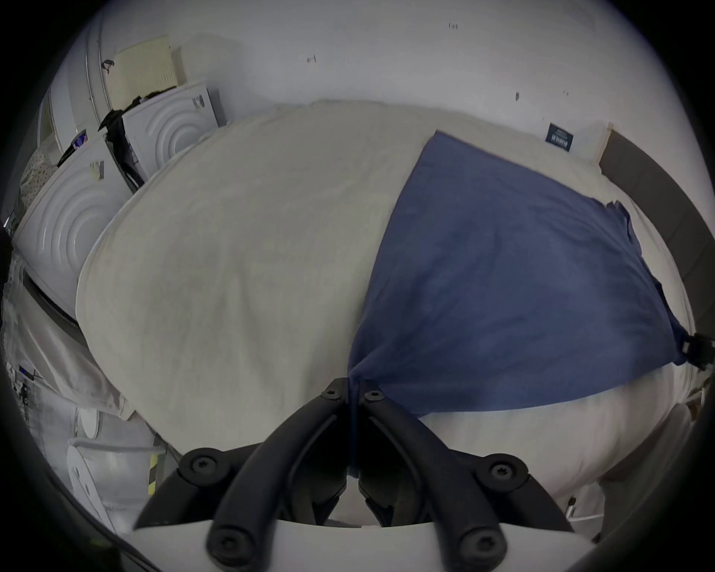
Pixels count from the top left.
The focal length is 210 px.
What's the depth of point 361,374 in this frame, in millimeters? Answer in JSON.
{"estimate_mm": 121}
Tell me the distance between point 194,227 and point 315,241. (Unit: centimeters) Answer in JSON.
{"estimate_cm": 18.5}
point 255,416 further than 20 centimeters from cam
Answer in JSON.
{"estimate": false}
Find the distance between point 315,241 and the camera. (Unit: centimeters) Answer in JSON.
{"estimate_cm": 19.1}
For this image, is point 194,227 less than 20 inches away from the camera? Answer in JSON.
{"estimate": true}
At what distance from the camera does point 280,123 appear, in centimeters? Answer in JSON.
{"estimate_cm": 49.2}
